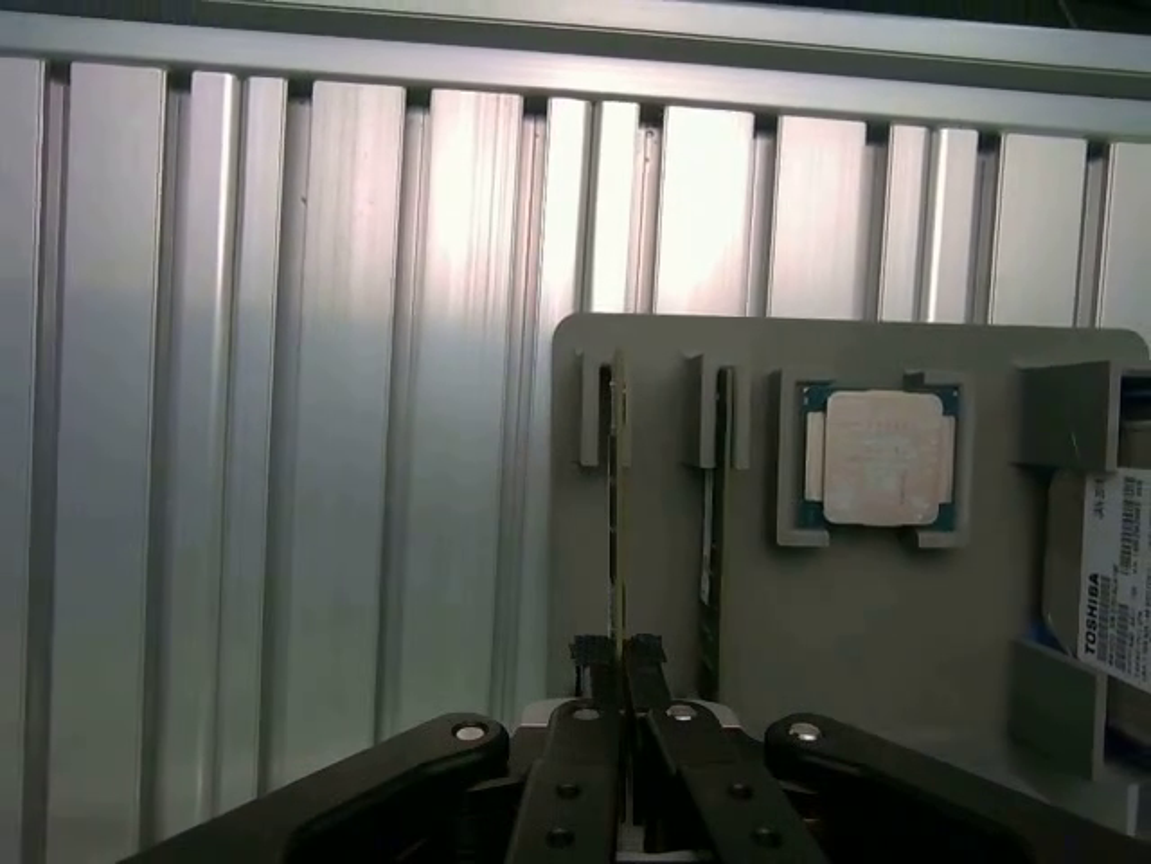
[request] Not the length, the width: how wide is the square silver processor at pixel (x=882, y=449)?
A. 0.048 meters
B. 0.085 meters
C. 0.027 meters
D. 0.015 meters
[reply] A. 0.048 meters
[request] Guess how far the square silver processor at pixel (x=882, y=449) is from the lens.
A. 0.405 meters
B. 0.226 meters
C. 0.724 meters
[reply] B. 0.226 meters
